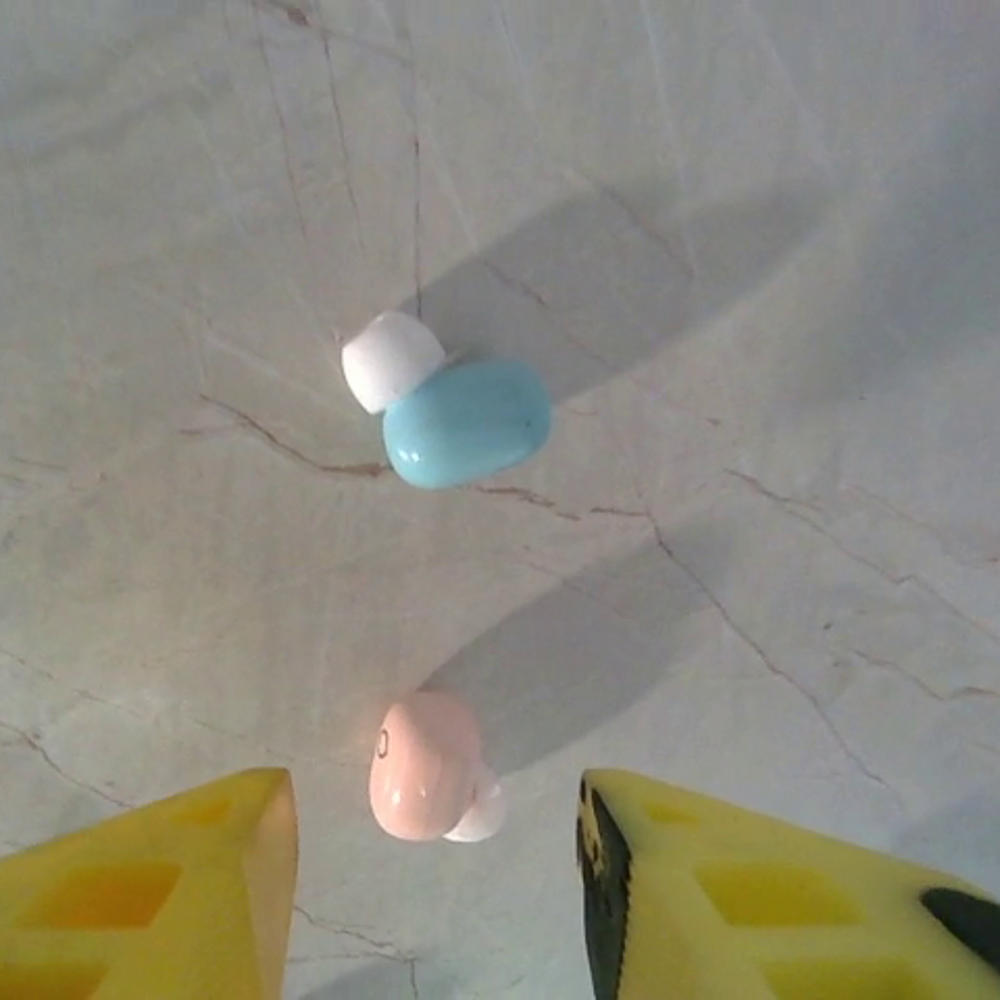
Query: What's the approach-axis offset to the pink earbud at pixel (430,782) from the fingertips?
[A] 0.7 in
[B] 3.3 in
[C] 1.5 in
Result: [A]
